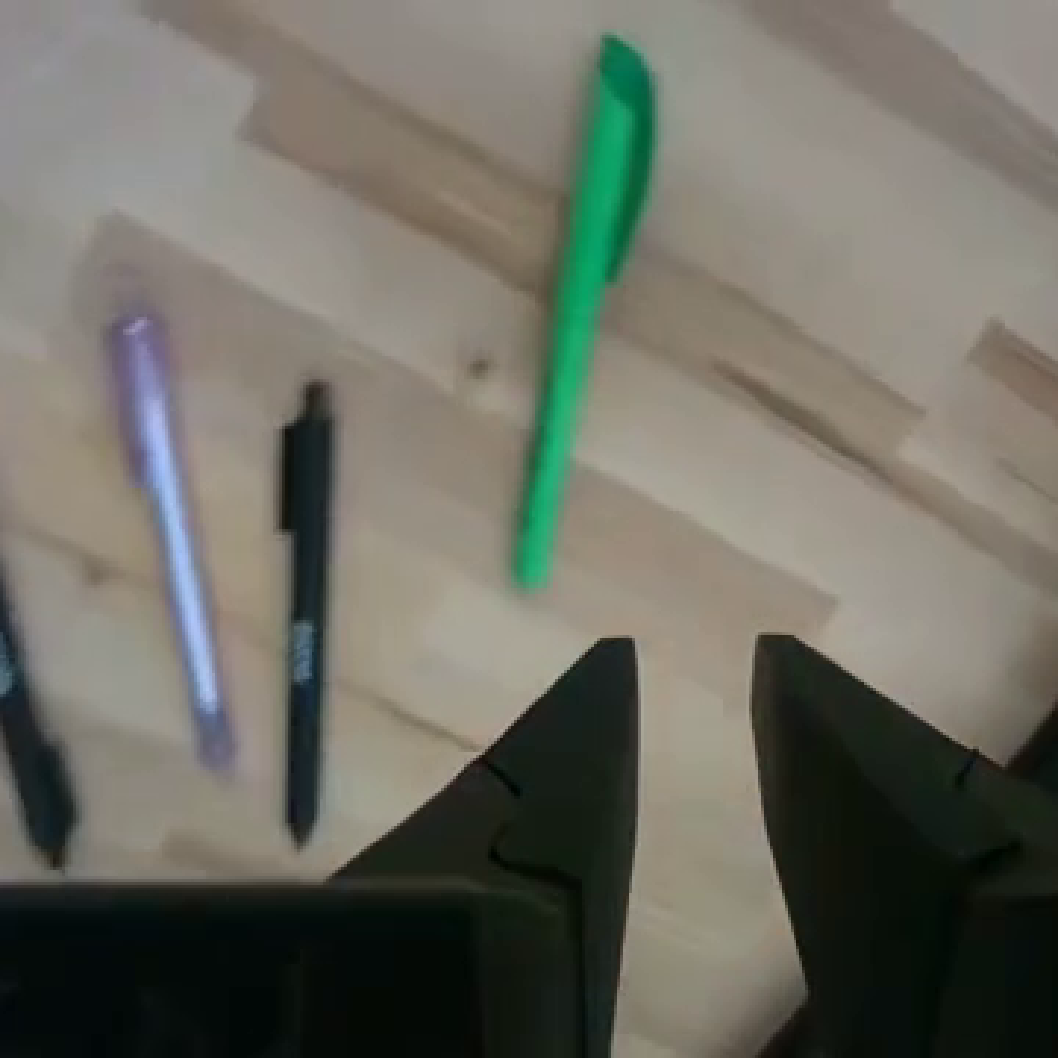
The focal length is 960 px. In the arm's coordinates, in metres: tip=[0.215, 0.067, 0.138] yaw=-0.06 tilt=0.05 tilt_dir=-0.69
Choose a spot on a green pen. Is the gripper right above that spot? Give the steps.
Green pen: pixel (583, 310)
Where the gripper would land: (643, 376)
Error right in the picture ≈ -0.016 m
Error up in the picture ≈ 0.018 m
Picture right, in the arm's axes = (cos(yaw), sin(yaw)) = (cos(-0.06), sin(-0.06)) = (0.998, -0.060)
Picture up, in the arm's axes = (-sin(yaw), cos(yaw)) = (0.060, 0.998)
Move = error right × picture right + error up × picture up = -0.016 × (0.998, -0.060) + 0.018 × (0.060, 0.998) = (-0.015, 0.019) m
Target = tip + move = (0.215, 0.067) + (-0.015, 0.019) = (0.200, 0.086) m
Length of the move = √((-0.015)² + 0.019²) = 0.024 m
Lined up (within 0.02 m)? 0.024 ≥ 0.02, so no
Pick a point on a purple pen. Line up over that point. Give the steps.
Purple pen: pixel (171, 530)
Where the gripper would land: (643, 376)
Error right in the picture ≈ -0.122 m
Error up in the picture ≈ -0.037 m
Picture right, in the arm's axes = (cos(yaw), sin(yaw)) = (cos(-0.06), sin(-0.06)) = (0.998, -0.060)
Picture up, in the arm's axes = (-sin(yaw), cos(yaw)) = (0.060, 0.998)
Move = error right × picture right + error up × picture up = -0.122 × (0.998, -0.060) + (-0.037) × (0.060, 0.998) = (-0.124, -0.030) m
Target = tip + move = (0.215, 0.067) + (-0.124, -0.030) = (0.091, 0.037) m
Length of the move = √((-0.124)² + (-0.030)²) = 0.128 m
Lined up before the move (within 0.02 m)? 0.128 ≥ 0.02, so no
